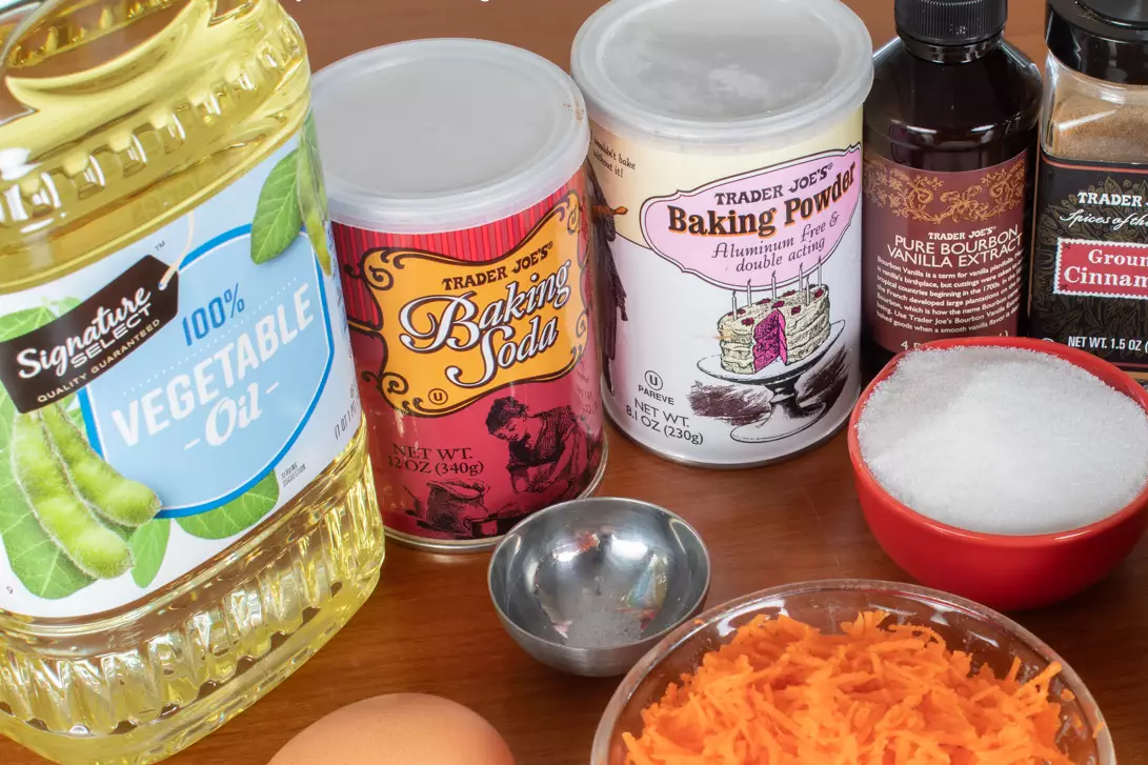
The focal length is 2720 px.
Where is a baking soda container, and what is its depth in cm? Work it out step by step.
Pixel: (464, 281)
Opposite edges: (441, 44), (492, 541)
Size in pixels = √((492 − 441)² + (541 − 44)²) = 500 px
Physical size ≈ 12.6 cm
Depth = focal length × physical size / size in pixels = 2720 × 12.6 / 500 = 68.5 cm
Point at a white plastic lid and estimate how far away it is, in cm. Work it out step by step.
Pixel: (722, 60)
Opposite edges: (570, 63), (870, 57)
Size in pixels = √((870 − 570)² + (63 − 57)²) = 300 px
Physical size ≈ 7.8 cm
Depth = focal length × physical size / size in pixels = 2720 × 7.8 / 300 = 70.7 cm
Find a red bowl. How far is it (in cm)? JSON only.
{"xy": [1010, 552], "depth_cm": 67.3}
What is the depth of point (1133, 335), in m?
0.757
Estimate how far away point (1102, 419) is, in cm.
70.8
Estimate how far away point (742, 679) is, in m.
0.634
